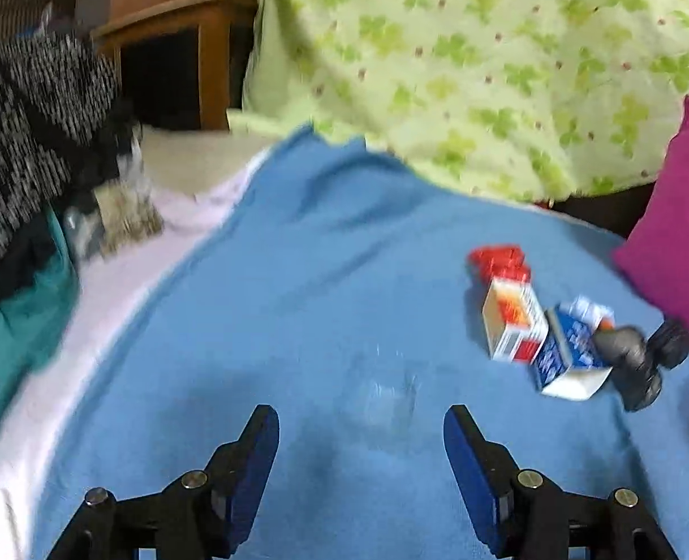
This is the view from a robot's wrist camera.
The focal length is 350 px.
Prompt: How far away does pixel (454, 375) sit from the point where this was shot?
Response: 29.7 cm.

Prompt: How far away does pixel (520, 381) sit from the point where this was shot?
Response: 29.0 cm.

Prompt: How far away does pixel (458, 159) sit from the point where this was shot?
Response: 76.1 cm.

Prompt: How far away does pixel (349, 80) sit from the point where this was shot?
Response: 72.4 cm.

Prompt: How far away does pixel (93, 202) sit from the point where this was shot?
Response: 46.9 cm.

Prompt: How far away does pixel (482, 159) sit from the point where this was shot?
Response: 76.0 cm.

